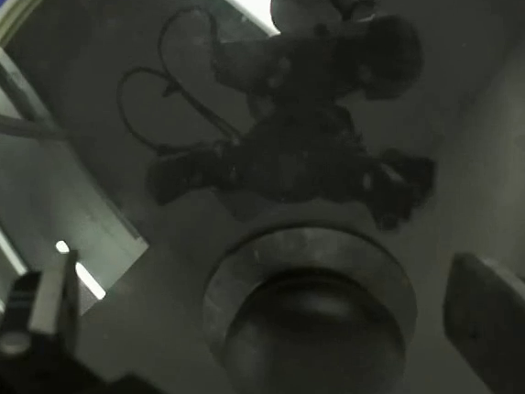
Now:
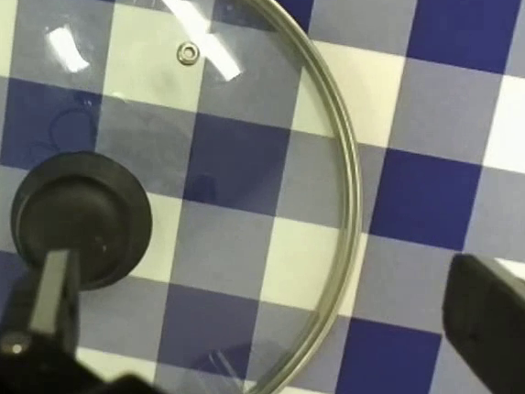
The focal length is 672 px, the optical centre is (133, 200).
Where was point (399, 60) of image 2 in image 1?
out of view
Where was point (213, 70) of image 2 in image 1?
out of view
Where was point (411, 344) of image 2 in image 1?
out of view
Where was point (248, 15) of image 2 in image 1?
out of view
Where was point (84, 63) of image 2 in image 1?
out of view
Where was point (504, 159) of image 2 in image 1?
out of view
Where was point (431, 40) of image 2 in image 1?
out of view
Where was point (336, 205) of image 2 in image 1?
out of view
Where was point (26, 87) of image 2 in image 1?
out of view
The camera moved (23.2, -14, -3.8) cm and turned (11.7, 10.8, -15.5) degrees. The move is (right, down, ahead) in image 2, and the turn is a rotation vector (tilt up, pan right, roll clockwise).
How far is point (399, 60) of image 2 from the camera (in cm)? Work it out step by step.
Match in image 1: out of view, so can't triangulate
Depth by eye ≈ 29.1 cm
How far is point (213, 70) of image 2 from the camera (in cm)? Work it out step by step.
Match in image 1: out of view, so can't triangulate
Depth by eye ≈ 29.7 cm
